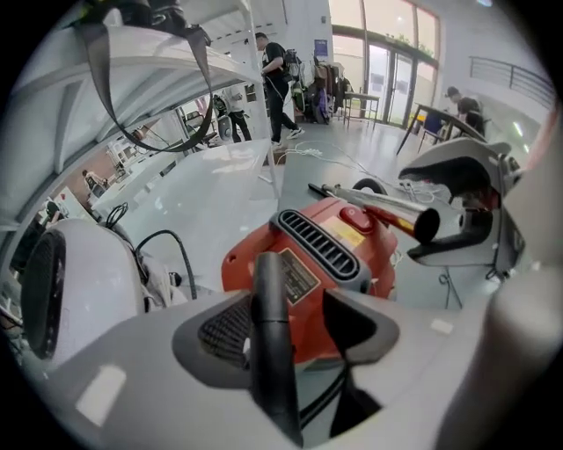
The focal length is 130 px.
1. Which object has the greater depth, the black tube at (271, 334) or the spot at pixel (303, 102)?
The spot at pixel (303, 102), it's more distant.
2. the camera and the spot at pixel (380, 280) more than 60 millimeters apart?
Yes.
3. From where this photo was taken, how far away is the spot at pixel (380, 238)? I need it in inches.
6.6 inches.
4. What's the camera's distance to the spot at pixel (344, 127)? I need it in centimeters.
Roughly 245.1 centimeters.
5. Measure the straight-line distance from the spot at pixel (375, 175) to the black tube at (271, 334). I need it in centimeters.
145.2 centimeters
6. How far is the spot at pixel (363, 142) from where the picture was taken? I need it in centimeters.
Depth: 173.9 centimeters.
